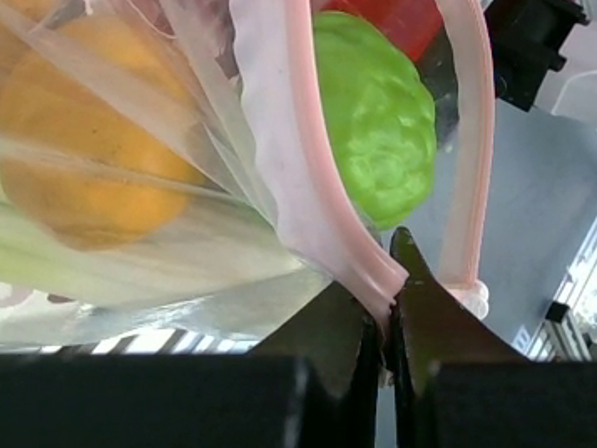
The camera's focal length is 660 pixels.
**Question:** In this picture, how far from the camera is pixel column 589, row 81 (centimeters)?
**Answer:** 43.5 centimeters from the camera.

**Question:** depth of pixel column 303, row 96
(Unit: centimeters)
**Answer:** Around 10.5 centimeters.

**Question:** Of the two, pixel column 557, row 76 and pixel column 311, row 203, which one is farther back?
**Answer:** Pixel column 557, row 76 is deeper.

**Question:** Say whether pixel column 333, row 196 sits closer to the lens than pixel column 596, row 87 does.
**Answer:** Yep.

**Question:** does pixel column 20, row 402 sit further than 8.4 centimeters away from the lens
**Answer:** Nope.

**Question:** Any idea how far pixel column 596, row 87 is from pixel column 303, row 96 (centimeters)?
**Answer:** Roughly 39.9 centimeters.

